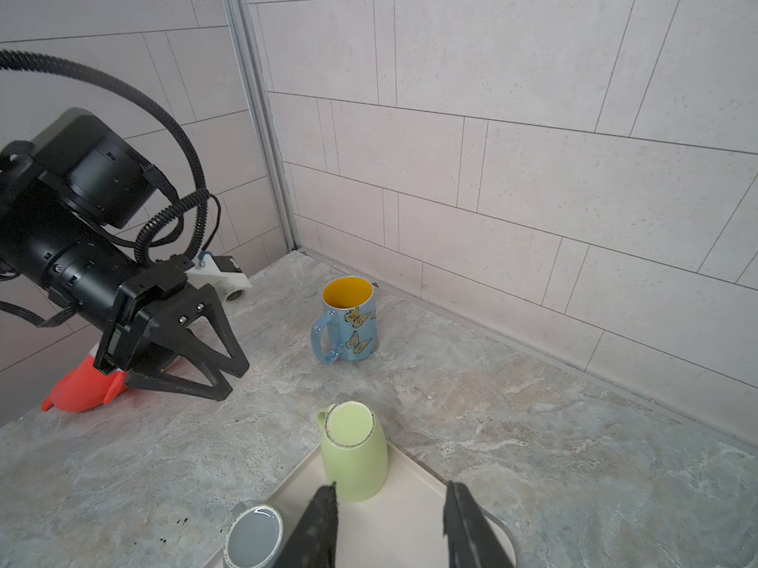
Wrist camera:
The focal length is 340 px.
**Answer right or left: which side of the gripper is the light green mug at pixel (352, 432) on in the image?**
Left.

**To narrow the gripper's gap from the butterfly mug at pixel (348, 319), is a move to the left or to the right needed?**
Left.

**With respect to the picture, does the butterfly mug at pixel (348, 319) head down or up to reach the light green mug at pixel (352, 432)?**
Down.

